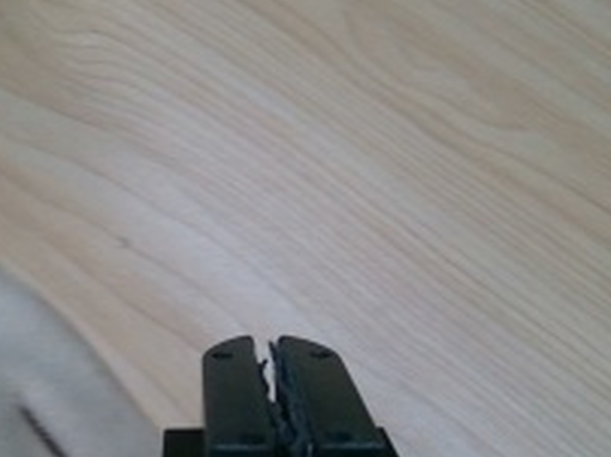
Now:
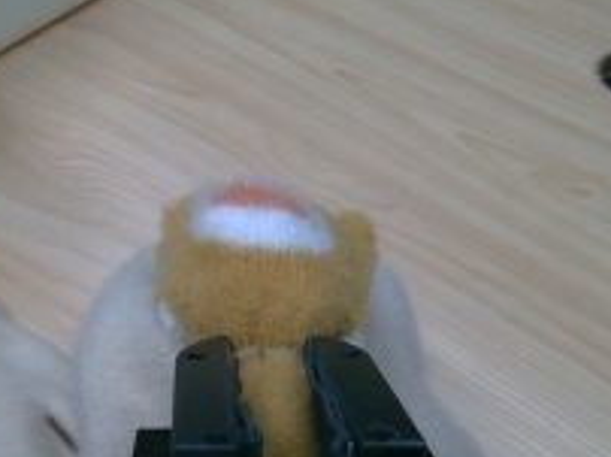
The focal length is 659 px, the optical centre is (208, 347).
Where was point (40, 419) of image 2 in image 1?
[11, 412]
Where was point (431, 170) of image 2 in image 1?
[576, 76]
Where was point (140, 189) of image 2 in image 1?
[172, 80]
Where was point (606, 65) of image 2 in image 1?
out of view
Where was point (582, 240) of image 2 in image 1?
out of view
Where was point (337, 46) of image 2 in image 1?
out of view
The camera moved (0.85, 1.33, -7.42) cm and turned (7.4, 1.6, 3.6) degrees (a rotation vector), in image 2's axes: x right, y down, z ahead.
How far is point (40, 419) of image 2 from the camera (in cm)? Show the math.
In image 1: (11, 412)
Lens distortion: small
With the camera's turn undone = (11, 412) rotated by (-7.4, -1.6, -3.6) degrees = (-7, 514)
Disparity in y = 514 - 419 = 95 px
Pixels from centre = 514 - 347 = 167 px
Depth = (focal length × move down - pixels from centre × move ahead) / disparity = (659 × 1.33 - 167 × (-7.42)) / 95 = (876.47 - (-1239.14)) / 95 = 2115.61 / 95 = 22.3 cm
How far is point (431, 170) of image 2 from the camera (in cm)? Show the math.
In image 1: (576, 76)
Lens distortion: small
With the camera's turn undone = (576, 76) rotated by (-7.4, -1.6, -3.6) degrees = (523, 154)
Disparity in x = 523 - 431 = 92 px
Pixels from centre = 523 - 208 = 315 px
Depth = (focal length × move right - pixels from centre × move ahead) / disparity = (659 × 0.85 - 315 × (-7.42)) / 92 = (560.15 - (-2337.3)) / 92 = 2897.45 / 92 = 31.5 cm
